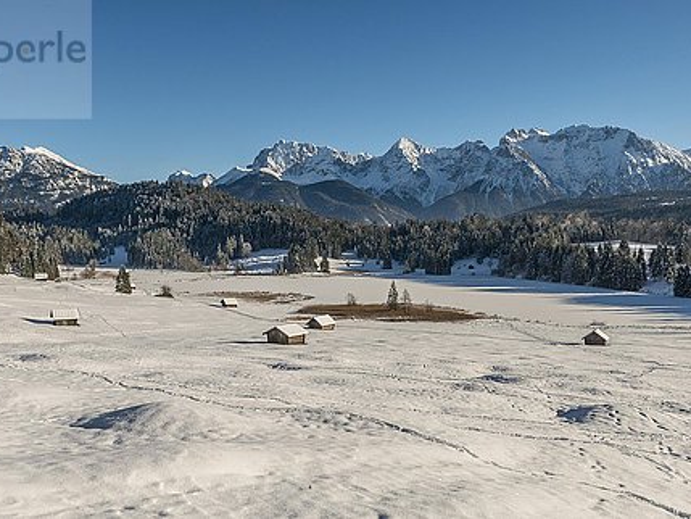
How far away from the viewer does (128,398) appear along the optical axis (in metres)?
24.4

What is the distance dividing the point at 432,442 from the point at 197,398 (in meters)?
11.7

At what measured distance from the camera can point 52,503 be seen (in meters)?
12.0

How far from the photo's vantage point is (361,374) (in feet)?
132

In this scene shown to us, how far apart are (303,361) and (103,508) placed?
33294mm

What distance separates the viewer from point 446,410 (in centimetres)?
2945

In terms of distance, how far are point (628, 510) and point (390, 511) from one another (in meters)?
7.34

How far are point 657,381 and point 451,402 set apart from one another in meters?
21.5

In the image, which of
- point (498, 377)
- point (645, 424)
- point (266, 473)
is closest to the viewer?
point (266, 473)

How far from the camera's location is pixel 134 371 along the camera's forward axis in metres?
35.3

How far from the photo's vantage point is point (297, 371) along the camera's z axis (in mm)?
39559

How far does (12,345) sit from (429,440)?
1526 inches

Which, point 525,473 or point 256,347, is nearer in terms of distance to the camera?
point 525,473

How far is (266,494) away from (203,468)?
1.90 meters

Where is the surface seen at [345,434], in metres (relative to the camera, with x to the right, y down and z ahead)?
(-0.01, 6.12, 21.10)

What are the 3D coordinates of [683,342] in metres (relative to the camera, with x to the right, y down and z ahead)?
(41.98, 10.33, 75.92)

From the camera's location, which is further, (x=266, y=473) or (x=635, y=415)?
(x=635, y=415)

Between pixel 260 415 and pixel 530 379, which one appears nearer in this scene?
pixel 260 415

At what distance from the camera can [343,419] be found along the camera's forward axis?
23.6 m

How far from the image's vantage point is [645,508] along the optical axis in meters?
17.1

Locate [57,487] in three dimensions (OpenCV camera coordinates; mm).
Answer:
(-6160, 4872, 12742)

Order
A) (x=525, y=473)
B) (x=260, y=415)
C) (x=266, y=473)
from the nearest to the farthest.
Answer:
(x=266, y=473) → (x=525, y=473) → (x=260, y=415)

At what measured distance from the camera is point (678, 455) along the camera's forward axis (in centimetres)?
2417
